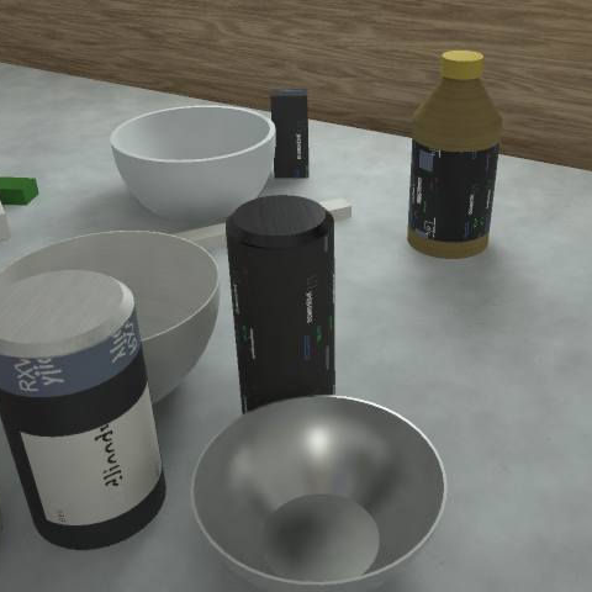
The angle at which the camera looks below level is 32°.
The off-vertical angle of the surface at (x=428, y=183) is 0°.
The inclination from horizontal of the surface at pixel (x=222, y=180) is 82°.
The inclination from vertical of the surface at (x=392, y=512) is 45°.
